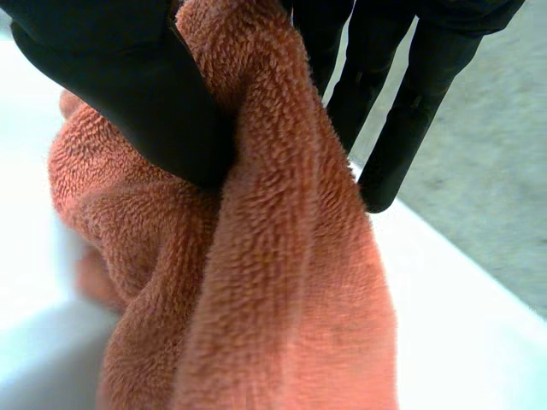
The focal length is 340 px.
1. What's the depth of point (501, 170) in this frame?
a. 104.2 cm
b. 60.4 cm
b.
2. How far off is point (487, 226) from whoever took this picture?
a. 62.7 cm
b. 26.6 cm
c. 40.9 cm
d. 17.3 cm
a.
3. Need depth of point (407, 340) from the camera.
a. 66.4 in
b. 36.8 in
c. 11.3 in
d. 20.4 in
c.
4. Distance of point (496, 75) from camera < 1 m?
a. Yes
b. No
a.
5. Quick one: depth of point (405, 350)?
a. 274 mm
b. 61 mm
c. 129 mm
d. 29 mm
a.
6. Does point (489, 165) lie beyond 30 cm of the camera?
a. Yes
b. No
a.
